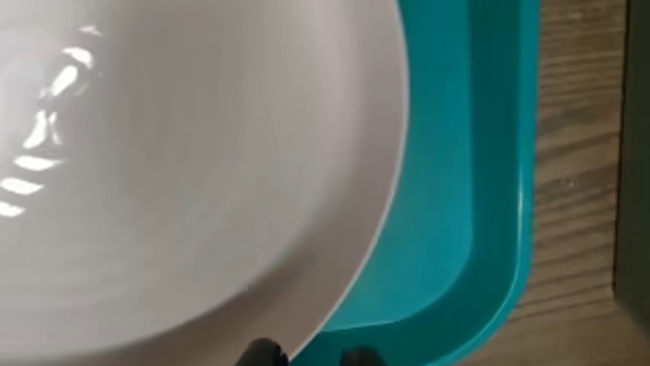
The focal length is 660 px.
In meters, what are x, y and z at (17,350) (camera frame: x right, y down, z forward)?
(-0.099, 0.054, 0.214)

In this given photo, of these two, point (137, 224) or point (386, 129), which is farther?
point (137, 224)

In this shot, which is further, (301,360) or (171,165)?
(301,360)

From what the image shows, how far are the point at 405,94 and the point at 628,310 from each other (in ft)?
0.412

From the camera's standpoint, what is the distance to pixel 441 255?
9.11 inches

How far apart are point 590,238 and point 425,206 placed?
0.206 feet

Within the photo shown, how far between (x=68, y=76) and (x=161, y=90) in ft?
0.089

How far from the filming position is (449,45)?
7.70 inches

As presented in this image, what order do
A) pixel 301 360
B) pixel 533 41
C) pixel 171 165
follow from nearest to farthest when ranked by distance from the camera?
pixel 533 41 < pixel 171 165 < pixel 301 360

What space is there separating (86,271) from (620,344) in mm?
199

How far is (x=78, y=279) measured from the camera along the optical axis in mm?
214

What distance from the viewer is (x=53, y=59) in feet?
0.611

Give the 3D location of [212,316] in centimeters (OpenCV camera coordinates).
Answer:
(-3.7, 4.3, 22.0)

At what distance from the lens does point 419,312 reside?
0.794 ft

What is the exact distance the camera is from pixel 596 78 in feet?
0.679

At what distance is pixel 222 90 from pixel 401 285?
96 mm

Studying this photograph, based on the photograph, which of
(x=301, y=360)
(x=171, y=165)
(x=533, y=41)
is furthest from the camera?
(x=301, y=360)

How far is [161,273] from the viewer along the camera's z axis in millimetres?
216

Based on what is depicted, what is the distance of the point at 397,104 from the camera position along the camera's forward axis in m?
0.184

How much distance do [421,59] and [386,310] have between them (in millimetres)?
94

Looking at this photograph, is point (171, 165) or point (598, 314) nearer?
point (171, 165)

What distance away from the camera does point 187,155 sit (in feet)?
0.662

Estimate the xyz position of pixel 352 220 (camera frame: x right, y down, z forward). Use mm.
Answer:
(8, 11, 204)
